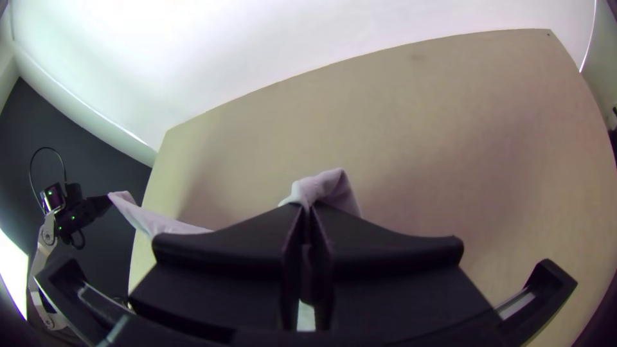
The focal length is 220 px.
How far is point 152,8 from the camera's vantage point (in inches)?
12.38

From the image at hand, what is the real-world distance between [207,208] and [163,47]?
0.399m

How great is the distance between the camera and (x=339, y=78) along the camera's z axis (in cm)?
37.2

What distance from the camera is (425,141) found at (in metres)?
0.242

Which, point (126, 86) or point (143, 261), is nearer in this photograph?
point (143, 261)

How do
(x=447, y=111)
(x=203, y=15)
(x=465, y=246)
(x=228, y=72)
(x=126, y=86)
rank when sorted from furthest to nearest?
(x=126, y=86) > (x=228, y=72) > (x=203, y=15) > (x=447, y=111) > (x=465, y=246)

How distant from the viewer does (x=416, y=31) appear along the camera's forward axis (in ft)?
1.036

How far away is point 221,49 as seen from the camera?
0.423 metres

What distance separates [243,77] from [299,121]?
21.7 cm

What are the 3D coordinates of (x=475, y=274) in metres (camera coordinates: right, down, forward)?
(0.169, 0.128, 0.144)

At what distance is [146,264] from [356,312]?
73.3 cm

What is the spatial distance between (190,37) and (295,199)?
18.48 inches

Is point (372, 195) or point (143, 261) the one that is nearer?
point (372, 195)

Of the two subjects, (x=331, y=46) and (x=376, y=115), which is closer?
(x=376, y=115)

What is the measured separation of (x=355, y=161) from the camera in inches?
11.17

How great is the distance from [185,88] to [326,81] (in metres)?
0.423

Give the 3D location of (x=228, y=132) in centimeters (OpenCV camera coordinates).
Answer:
(-18.1, -3.3, 48.6)

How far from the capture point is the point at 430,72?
27.7 centimetres

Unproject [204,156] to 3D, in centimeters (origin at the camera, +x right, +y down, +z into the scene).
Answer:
(-25.3, 2.4, 50.0)

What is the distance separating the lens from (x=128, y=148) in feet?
3.805

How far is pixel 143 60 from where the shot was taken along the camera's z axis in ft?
1.485

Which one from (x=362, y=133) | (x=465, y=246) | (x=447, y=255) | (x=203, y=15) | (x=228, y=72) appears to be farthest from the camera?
(x=228, y=72)

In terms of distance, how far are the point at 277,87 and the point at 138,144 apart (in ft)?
3.654
